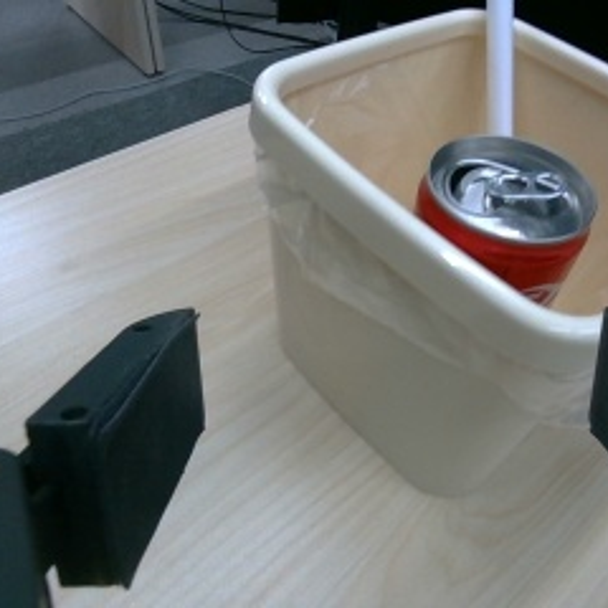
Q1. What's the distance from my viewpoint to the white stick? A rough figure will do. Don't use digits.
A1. twenty-six centimetres

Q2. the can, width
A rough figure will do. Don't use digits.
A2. six centimetres

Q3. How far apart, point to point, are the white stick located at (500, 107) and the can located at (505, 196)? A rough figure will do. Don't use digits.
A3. eleven centimetres

